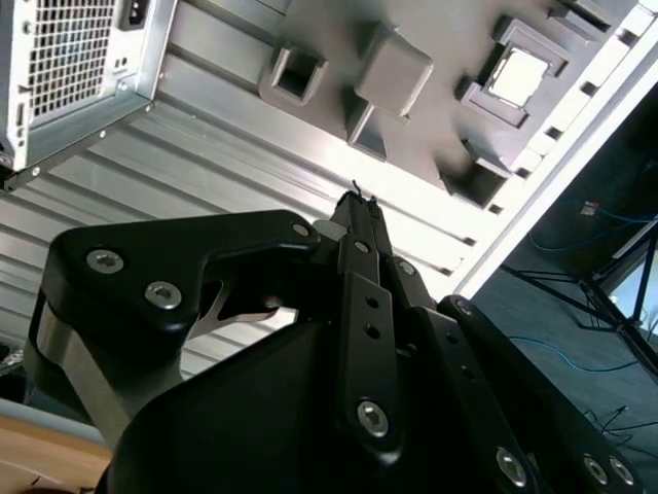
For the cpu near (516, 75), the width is 3.5 cm.
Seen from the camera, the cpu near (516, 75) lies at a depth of 29.8 cm.
